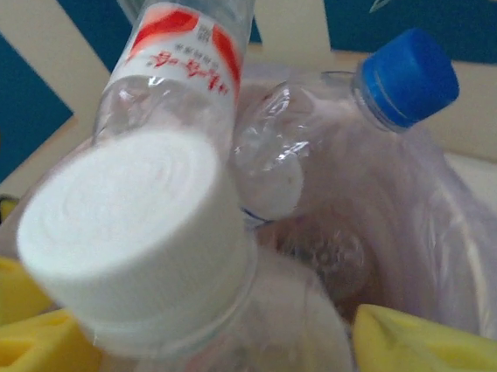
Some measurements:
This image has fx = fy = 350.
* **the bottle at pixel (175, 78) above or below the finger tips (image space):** above
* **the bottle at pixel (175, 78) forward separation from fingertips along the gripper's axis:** 77 mm
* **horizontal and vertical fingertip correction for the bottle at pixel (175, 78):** 22 mm to the left / 53 mm up
